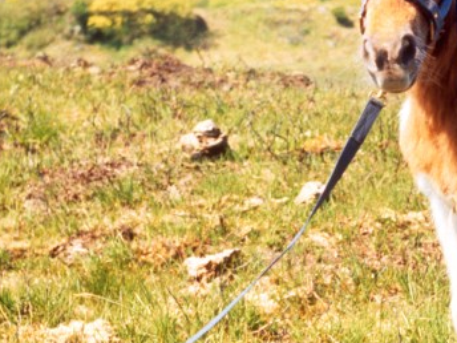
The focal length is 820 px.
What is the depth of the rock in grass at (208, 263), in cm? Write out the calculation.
Opposite edges: (185, 269), (239, 258)
Actual span ≈ 31.8 cm
Apparent span = √((239 − 185)² + (269 − 258)²) = 55 px
Distance from the camera = focal length × actual span ÷ apparent span = 820 × 31.8 ÷ 55 = 474.1 cm
